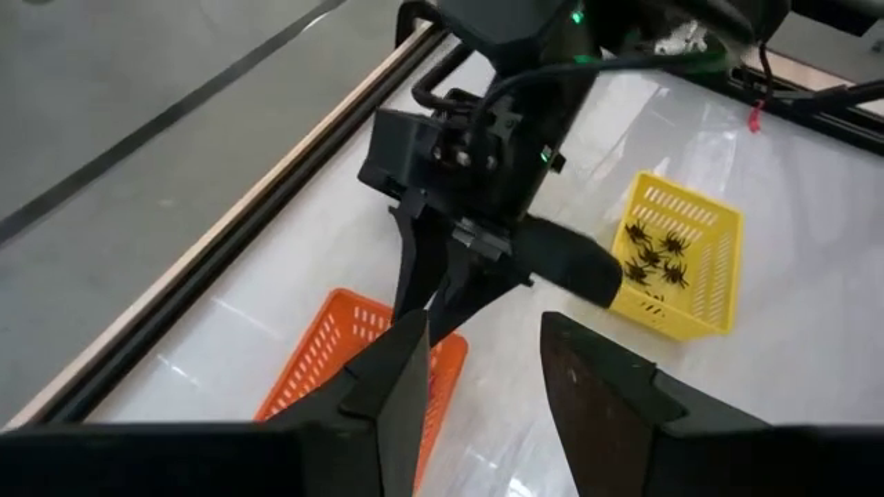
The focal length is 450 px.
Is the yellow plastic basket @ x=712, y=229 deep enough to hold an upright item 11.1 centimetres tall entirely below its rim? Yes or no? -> no
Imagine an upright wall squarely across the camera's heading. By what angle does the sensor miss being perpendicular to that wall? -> 34 degrees
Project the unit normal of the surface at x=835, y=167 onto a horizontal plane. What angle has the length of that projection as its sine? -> 0 degrees
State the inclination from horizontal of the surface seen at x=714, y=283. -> 85 degrees
